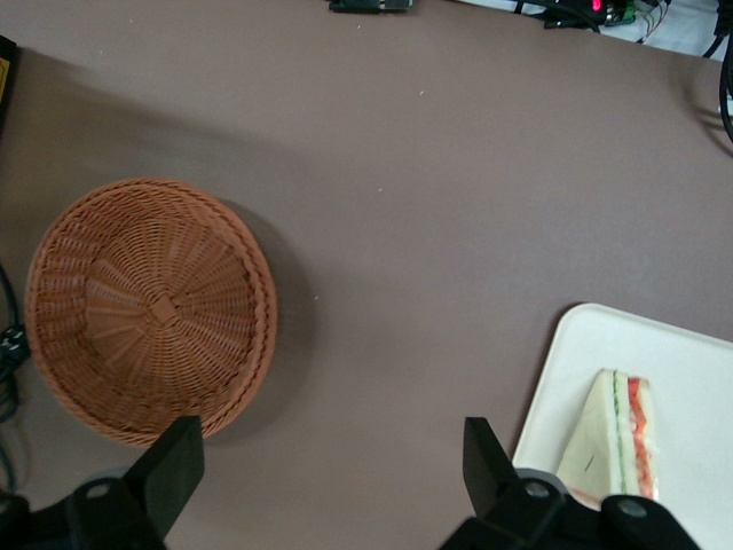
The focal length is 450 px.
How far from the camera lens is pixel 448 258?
0.49 m

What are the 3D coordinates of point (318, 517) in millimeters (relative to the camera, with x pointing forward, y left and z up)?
(521, 60, -279)

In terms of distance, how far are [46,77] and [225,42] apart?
228 mm

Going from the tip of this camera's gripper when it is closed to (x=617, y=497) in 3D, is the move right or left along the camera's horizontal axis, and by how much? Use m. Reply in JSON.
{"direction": "right", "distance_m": 0.069}

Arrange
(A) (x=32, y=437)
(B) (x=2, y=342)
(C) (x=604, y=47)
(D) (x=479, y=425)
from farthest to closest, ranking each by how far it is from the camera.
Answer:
(A) (x=32, y=437) → (B) (x=2, y=342) → (C) (x=604, y=47) → (D) (x=479, y=425)

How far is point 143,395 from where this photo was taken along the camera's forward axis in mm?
519

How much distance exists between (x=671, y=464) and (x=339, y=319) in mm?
389

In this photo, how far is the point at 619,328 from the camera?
46.8 centimetres

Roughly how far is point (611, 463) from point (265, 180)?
17.86 inches

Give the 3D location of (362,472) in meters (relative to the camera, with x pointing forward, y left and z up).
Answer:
(0.512, 0.008, -0.222)

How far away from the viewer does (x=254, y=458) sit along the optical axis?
1.728ft

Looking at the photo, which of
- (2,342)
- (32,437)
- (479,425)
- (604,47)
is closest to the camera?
(479,425)

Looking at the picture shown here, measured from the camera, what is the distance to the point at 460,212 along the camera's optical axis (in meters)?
0.48

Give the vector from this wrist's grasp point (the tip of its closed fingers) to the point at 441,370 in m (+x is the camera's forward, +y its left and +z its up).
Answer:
(0.332, -0.092, -0.048)

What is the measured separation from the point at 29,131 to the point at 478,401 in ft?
2.05

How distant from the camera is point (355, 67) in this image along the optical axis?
1.610ft

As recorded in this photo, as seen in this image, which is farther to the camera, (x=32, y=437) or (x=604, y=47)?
(x=32, y=437)

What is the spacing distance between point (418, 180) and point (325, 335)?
0.20 meters

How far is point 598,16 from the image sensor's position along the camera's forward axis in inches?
17.66

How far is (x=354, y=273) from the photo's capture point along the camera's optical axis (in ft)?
1.65

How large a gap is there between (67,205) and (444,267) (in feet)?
1.51

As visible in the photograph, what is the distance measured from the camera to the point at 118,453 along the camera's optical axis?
0.55 meters

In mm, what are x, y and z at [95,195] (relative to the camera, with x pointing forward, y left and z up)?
(474, 294, 92)

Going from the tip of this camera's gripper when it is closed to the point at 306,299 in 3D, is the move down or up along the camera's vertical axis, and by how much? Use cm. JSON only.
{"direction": "up", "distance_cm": 3.1}

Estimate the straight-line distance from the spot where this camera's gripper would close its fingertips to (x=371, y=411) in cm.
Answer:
35.8

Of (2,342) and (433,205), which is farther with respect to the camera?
(2,342)

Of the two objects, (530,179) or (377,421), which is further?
(377,421)
